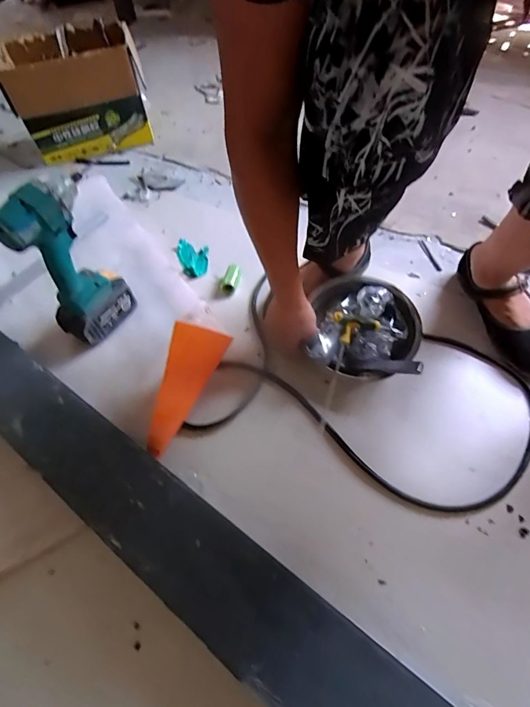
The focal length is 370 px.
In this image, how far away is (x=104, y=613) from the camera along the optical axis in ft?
1.447

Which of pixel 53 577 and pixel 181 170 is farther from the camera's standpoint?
pixel 181 170

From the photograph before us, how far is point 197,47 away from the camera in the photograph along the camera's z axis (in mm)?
1558

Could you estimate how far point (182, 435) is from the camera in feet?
1.805

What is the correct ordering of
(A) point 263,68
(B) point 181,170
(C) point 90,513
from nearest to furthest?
(A) point 263,68, (C) point 90,513, (B) point 181,170

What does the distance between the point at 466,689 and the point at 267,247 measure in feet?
1.626

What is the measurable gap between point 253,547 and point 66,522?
253 mm

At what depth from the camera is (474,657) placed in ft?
1.296

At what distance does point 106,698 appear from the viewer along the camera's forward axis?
0.406m

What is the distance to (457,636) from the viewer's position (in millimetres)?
410

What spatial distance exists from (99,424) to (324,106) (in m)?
0.461

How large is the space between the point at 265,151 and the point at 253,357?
0.358 m

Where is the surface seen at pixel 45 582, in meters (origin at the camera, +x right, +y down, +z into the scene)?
(-0.266, 0.275, 0.462)

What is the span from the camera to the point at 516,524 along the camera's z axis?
18.61 inches

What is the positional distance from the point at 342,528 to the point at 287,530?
0.069 metres

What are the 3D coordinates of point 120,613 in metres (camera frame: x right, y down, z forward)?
(-0.167, 0.296, 0.440)

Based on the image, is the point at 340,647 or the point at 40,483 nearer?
the point at 340,647

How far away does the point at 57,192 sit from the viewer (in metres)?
0.487

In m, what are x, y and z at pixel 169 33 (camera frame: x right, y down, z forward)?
(-0.456, -1.531, 1.672)

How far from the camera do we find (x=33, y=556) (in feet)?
1.564

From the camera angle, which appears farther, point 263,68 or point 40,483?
point 40,483

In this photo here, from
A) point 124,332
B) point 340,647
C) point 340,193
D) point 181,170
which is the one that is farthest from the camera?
point 181,170

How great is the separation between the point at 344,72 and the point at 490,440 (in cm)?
49.7
